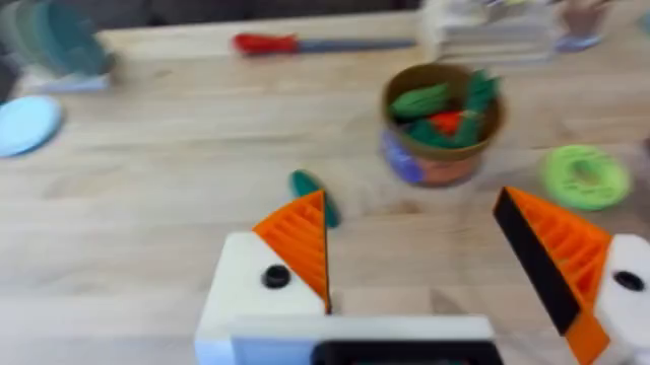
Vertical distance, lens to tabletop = 42.8 cm
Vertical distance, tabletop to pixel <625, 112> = 0.0 cm
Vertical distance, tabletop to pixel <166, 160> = 0.0 cm
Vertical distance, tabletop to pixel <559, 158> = 2.1 cm
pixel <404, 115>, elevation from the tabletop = 7.1 cm
